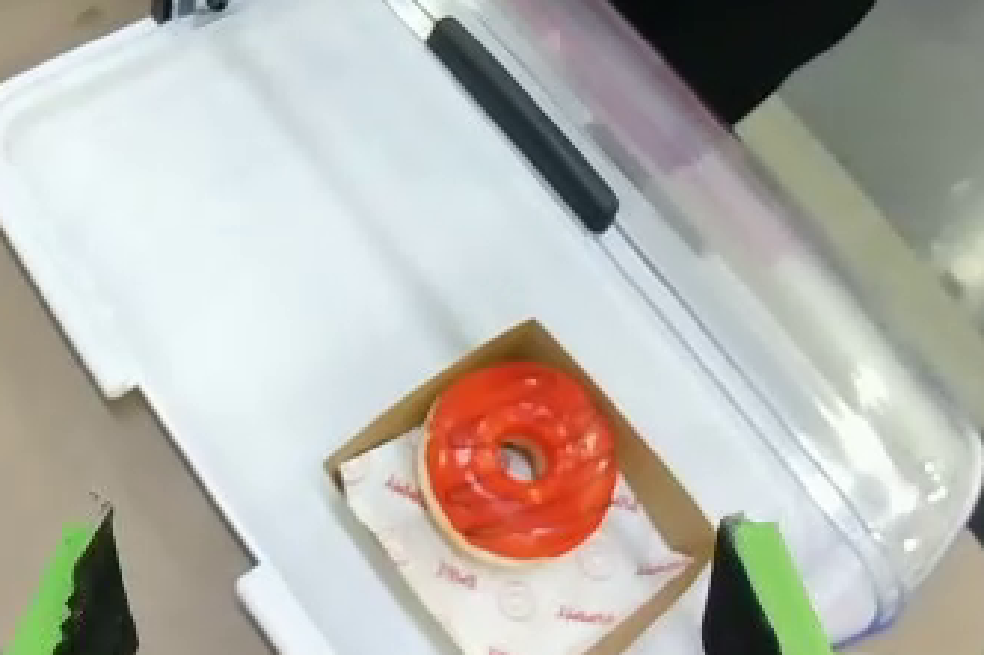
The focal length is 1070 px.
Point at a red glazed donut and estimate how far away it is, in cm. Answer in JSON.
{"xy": [508, 520], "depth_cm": 45.9}
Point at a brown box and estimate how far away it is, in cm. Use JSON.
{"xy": [668, 505], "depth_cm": 48.4}
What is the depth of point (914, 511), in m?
0.339
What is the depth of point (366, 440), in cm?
47.2
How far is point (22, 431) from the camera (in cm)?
47.0
